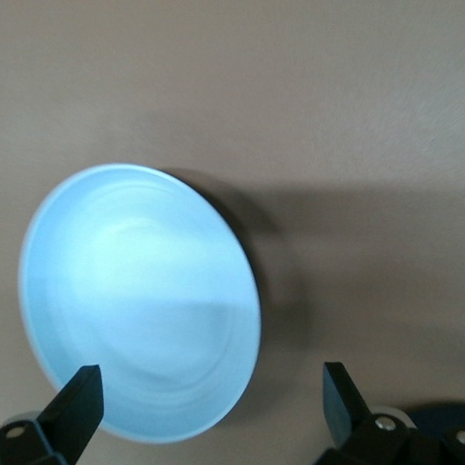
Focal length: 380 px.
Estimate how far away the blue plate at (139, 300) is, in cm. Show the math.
Actual size ~ 19.9 cm
Edges: (34, 214), (244, 389)
Apparent size = sqrt((244 - 34)**2 + (389 - 214)**2) = 273 px
Depth = focal length * actual size / apparent size = 380 * 19.9 / 273 = 27.7 cm
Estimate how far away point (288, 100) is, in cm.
23.0
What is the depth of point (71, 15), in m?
0.272
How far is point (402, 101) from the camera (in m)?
0.209
